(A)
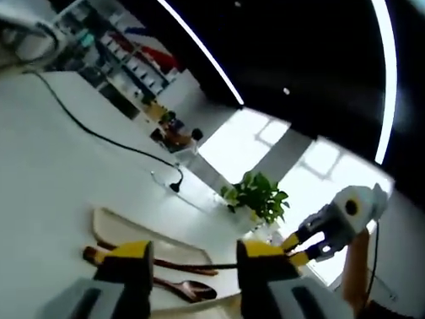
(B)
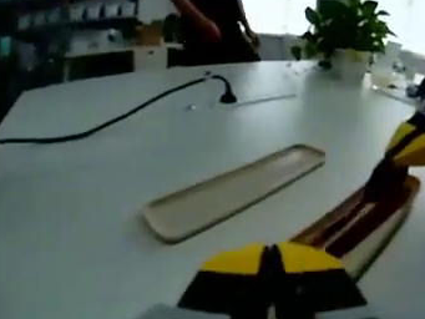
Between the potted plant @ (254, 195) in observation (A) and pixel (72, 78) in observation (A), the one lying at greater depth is the potted plant @ (254, 195) in observation (A).
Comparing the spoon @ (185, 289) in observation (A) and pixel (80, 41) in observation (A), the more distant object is pixel (80, 41) in observation (A).
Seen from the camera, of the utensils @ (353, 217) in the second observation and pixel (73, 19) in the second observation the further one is pixel (73, 19) in the second observation.
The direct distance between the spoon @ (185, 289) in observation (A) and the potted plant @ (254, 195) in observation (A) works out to 892 millimeters.
